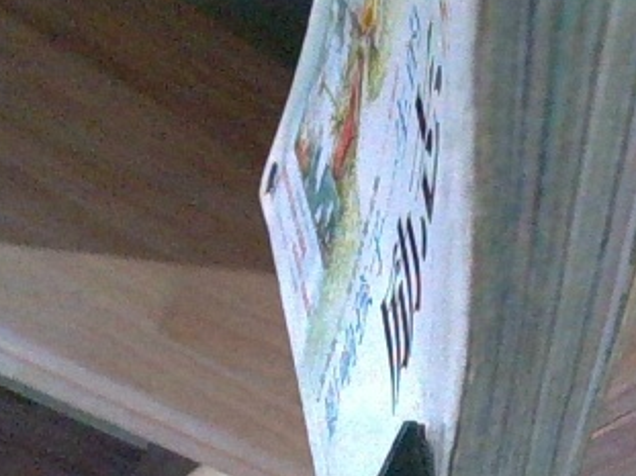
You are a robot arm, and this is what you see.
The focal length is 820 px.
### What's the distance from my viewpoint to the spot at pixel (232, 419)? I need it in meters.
0.419 meters

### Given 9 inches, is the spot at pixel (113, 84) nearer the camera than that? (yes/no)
no

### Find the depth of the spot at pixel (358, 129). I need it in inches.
7.1 inches

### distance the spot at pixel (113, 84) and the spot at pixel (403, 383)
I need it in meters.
0.420 meters

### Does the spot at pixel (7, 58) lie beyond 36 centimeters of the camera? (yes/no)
yes

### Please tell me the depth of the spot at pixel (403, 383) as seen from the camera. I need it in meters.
0.128 meters

